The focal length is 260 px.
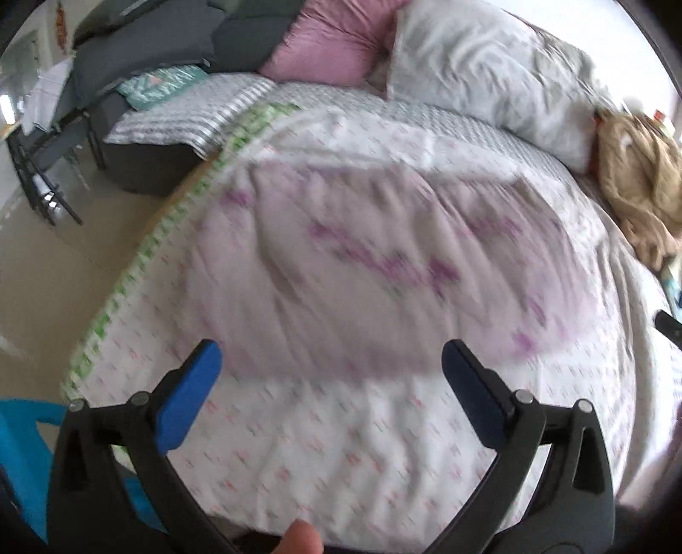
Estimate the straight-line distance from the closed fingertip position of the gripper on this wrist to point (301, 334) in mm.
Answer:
67

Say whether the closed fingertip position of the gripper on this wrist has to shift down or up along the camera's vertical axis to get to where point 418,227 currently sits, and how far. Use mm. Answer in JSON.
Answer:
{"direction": "up", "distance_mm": 80}

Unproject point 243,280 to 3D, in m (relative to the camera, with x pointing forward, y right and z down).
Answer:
(0.209, -0.073, 0.009)

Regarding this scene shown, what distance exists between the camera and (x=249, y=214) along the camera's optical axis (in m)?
0.259

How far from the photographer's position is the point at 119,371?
226 mm

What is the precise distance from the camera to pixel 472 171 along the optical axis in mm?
407

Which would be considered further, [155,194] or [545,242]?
[155,194]

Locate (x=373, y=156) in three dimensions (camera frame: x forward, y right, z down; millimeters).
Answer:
(438, 77, -205)

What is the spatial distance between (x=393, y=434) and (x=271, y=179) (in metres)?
0.315

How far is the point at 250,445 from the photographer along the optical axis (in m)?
0.196

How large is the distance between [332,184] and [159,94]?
87.9 centimetres

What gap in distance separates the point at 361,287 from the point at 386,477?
0.184 meters

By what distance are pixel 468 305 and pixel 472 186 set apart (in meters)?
0.225

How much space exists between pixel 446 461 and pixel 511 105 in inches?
32.57

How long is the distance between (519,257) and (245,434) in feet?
1.134

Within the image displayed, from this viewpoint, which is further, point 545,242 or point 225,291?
point 545,242

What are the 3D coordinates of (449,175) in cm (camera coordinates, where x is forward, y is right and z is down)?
(39.0, 20.2, -15.9)

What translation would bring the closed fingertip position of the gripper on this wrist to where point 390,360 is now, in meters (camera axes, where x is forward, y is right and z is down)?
(0.057, 0.046, 0.035)

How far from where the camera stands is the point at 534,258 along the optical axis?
24.3 cm

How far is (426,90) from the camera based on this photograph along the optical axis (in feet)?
1.804

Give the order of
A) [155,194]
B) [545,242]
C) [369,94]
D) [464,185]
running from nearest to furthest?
[545,242]
[464,185]
[369,94]
[155,194]

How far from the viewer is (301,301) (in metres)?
0.202

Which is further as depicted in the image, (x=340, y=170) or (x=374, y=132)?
(x=374, y=132)

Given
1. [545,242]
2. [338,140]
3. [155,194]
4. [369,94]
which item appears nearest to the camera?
[545,242]

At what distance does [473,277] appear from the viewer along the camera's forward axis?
0.747ft

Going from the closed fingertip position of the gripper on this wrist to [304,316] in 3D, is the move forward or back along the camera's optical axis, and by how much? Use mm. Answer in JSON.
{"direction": "forward", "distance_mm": 66}

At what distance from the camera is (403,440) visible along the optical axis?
205 millimetres
